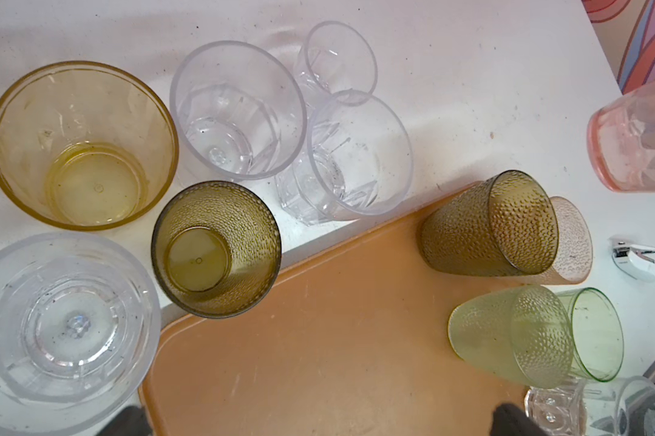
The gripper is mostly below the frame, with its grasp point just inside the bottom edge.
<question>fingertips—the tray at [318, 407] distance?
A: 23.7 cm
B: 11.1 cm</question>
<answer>A</answer>
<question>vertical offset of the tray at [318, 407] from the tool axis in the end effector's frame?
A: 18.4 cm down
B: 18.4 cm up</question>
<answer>A</answer>
